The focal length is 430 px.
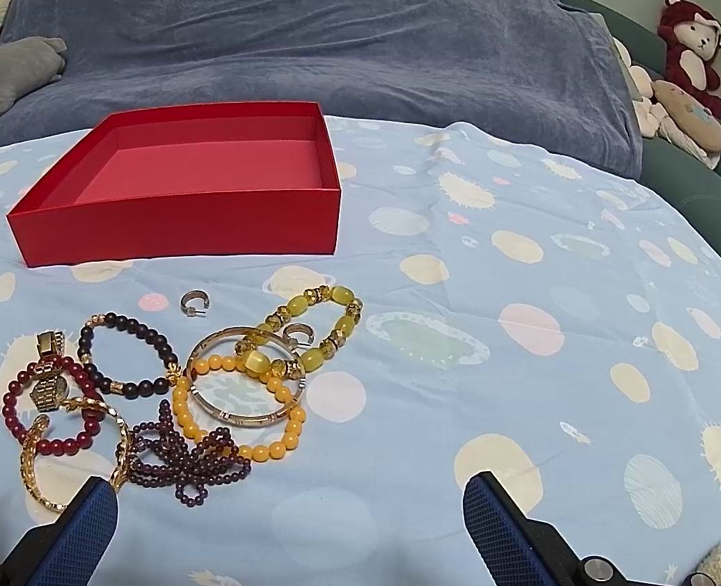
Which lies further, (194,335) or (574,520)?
(194,335)

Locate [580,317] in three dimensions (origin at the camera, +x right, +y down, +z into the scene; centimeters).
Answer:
(16.3, 1.2, 28.8)

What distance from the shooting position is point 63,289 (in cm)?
24.4

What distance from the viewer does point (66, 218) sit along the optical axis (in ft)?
0.796

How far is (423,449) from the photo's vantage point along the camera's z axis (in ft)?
0.627

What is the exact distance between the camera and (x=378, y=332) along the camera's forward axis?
24.7 centimetres

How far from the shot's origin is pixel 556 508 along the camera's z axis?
17.3cm

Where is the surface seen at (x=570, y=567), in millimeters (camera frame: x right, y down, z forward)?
(45, 52, 67)

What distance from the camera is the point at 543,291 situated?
30.4 cm

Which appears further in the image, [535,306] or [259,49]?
[259,49]

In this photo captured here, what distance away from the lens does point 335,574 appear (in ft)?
0.461

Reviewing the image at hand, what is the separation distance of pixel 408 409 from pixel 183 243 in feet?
0.601

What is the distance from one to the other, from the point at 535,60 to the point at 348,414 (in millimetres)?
1427

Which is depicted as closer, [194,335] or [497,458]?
[497,458]

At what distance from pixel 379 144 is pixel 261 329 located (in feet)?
1.123

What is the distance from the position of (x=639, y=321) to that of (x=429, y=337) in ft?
0.644

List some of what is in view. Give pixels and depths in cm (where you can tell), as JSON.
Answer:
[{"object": "dark red bead bracelet", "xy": [59, 446]}, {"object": "purple bead strand", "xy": [191, 461]}, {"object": "small silver ring", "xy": [193, 301]}, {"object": "gold watch", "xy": [49, 381], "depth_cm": 18.3}, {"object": "orange bead bracelet", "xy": [260, 453]}, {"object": "black bead bracelet", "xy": [131, 328]}]

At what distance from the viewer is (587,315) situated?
0.960ft
